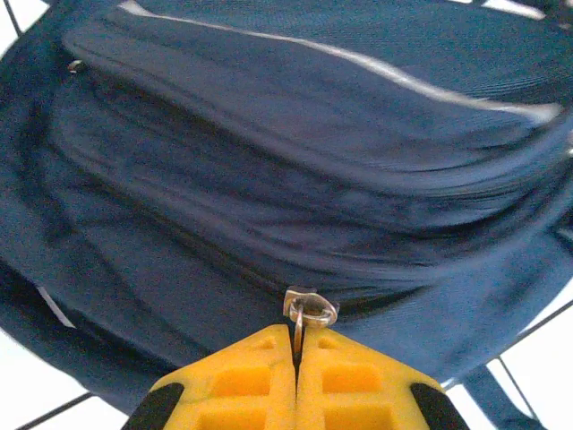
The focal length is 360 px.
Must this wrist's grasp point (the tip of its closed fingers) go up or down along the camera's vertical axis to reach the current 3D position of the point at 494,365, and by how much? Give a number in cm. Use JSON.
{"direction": "down", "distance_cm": 6.4}

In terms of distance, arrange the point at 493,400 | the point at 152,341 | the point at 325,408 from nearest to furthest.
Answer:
the point at 325,408 → the point at 152,341 → the point at 493,400

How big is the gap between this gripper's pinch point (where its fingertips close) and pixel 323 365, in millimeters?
24

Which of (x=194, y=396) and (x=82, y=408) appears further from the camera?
(x=82, y=408)

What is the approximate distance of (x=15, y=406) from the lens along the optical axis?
0.631 feet

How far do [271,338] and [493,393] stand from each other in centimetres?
21.6

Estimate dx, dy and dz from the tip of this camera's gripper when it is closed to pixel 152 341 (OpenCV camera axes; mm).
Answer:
(-65, 26, 76)

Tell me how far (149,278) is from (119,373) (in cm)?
4.9

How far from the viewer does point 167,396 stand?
0.06 meters

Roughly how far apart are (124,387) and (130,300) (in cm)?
4.2

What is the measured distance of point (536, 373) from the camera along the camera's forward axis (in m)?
0.23

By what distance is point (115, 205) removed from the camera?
18.6 cm

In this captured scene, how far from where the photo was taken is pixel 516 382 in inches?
9.08

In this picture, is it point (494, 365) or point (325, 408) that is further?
point (494, 365)

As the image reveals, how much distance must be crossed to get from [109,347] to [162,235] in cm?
6.4

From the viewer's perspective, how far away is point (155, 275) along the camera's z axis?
17.6 cm

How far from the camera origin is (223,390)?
7.1 cm

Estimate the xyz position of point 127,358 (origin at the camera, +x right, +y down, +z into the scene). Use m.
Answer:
(-0.080, 0.072, 0.178)

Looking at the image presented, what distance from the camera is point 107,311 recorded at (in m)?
0.17

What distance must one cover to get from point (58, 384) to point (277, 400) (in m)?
0.20

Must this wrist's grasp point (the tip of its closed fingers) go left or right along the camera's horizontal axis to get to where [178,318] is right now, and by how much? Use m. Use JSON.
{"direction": "left", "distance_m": 0.053}

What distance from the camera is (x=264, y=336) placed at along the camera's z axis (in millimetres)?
84

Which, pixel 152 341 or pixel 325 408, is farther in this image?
pixel 152 341

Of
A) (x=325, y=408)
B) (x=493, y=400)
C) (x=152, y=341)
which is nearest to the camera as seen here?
(x=325, y=408)

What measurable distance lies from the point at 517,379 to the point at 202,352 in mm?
208

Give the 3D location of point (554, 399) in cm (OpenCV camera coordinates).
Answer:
(17.7, 12.0, 23.0)

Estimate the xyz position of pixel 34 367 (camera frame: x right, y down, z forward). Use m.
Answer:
(-0.142, 0.085, 0.198)
